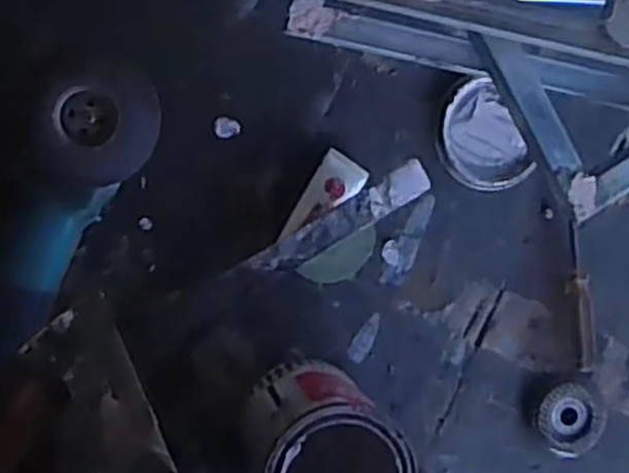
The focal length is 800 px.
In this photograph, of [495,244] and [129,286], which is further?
[495,244]

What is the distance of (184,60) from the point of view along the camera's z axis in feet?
2.017

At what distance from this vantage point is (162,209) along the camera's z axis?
2.053 feet

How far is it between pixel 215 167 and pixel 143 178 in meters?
0.057

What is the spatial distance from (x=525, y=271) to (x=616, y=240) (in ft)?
0.294

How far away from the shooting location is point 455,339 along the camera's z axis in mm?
687

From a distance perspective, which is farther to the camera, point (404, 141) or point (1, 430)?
point (404, 141)

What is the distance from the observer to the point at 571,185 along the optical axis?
510mm

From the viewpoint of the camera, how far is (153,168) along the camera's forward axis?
2.038 feet

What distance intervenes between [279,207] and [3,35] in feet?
0.814

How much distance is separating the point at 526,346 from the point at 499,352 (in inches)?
1.01

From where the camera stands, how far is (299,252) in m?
0.624

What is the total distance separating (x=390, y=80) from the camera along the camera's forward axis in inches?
25.59

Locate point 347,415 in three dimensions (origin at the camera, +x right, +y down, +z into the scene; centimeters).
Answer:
(2.2, 12.0, 54.4)

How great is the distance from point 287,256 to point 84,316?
0.245 metres

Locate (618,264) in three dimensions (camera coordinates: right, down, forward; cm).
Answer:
(26.9, 2.4, 71.6)

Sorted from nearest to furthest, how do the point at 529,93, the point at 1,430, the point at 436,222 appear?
the point at 1,430
the point at 529,93
the point at 436,222

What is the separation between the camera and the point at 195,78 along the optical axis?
0.618 metres

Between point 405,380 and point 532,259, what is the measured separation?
0.497ft

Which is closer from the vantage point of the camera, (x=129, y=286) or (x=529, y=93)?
(x=529, y=93)

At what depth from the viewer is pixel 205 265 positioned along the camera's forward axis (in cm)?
63.6

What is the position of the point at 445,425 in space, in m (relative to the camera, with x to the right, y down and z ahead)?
(0.111, 0.160, 0.689)

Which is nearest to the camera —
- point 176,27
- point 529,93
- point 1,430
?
point 1,430
